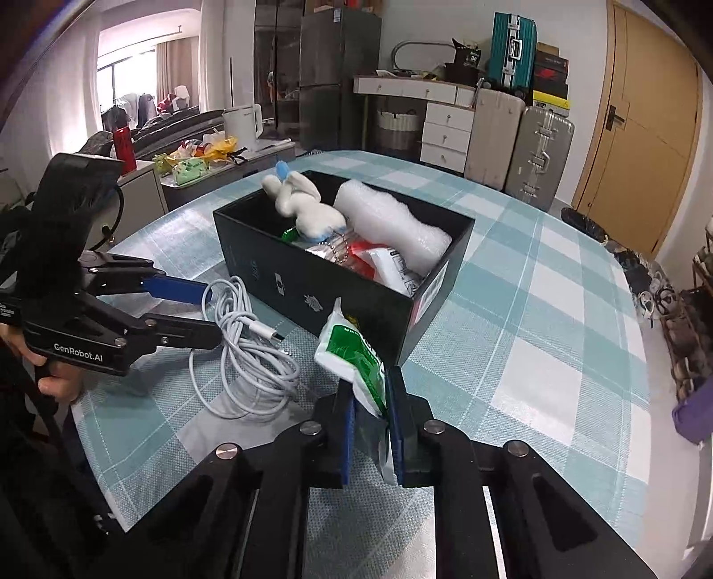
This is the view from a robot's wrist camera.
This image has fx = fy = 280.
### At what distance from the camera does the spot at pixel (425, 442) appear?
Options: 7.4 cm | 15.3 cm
7.4 cm

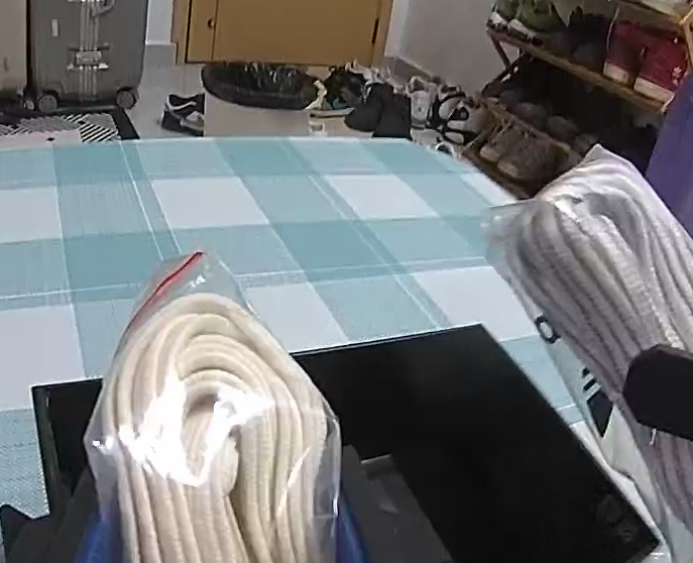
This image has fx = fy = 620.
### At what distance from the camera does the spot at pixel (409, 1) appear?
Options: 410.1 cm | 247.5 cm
247.5 cm

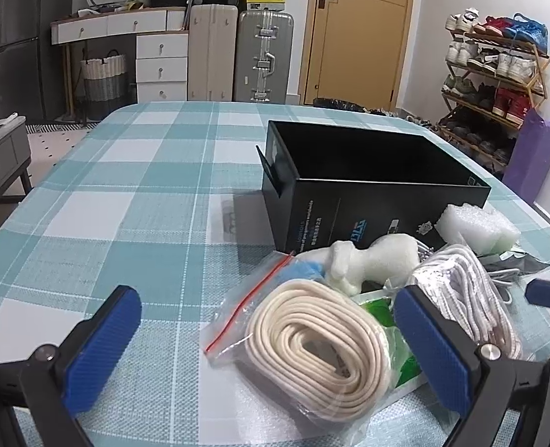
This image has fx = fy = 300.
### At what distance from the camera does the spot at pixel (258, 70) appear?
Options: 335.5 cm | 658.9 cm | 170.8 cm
170.8 cm

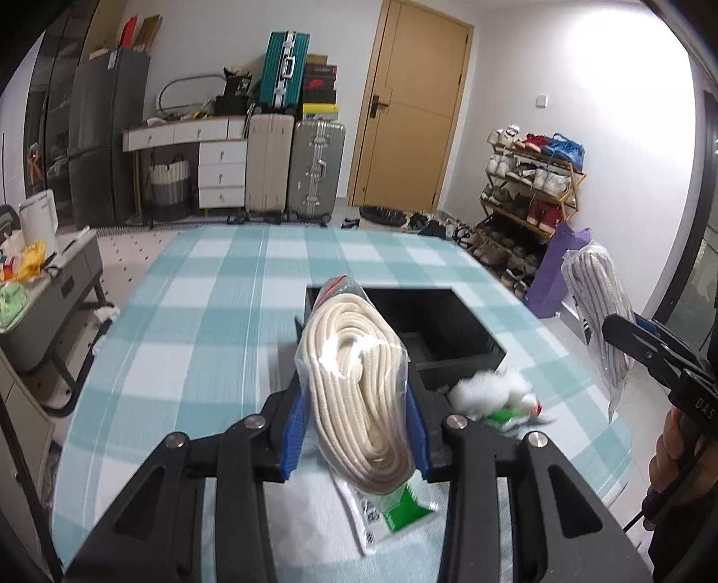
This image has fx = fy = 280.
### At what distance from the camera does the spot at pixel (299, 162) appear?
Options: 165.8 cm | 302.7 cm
165.8 cm

